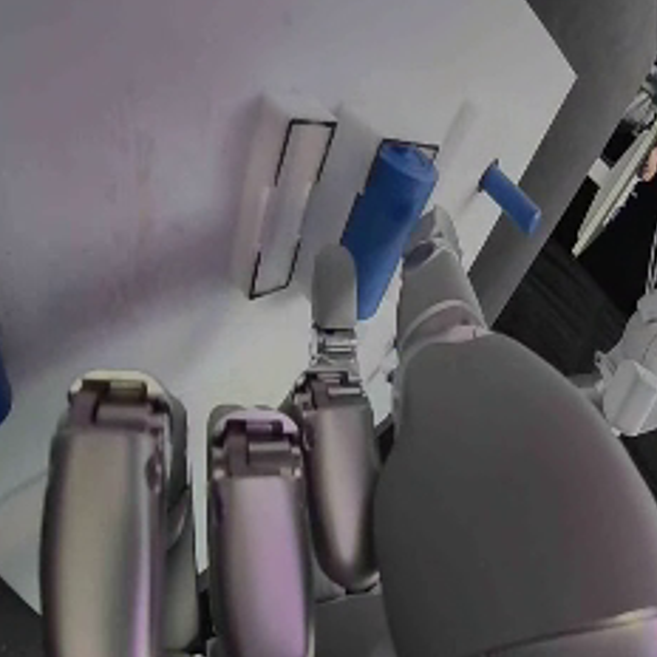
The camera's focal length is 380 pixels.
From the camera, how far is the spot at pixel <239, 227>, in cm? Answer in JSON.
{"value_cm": 12.7}
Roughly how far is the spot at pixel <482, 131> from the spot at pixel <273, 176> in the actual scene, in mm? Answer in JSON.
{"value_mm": 140}
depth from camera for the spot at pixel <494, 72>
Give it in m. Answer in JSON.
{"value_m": 0.169}
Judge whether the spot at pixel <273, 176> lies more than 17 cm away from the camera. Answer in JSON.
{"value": false}
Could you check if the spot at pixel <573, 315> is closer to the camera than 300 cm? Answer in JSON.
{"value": true}
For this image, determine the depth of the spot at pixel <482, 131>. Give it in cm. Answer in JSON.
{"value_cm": 19.1}
